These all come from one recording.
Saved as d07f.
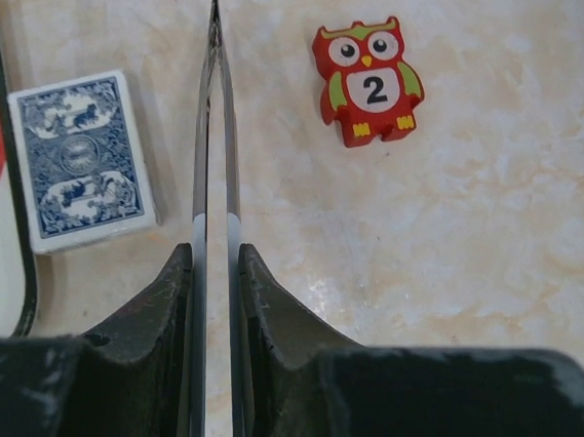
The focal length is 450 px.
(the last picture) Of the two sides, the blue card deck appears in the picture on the left.
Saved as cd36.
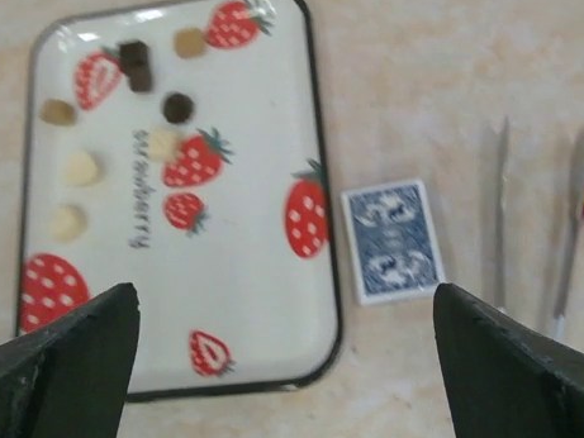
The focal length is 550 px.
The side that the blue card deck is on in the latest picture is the right.
